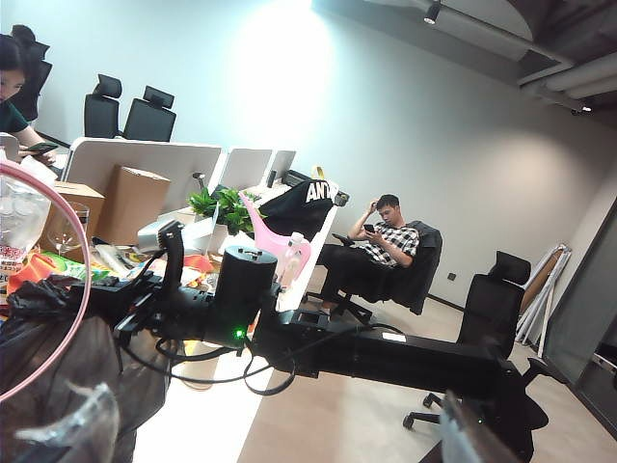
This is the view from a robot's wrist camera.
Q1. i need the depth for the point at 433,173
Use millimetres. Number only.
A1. 5015

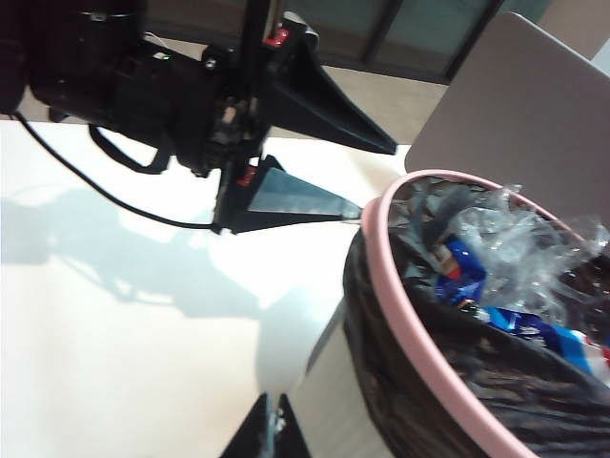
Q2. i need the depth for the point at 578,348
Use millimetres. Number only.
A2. 263

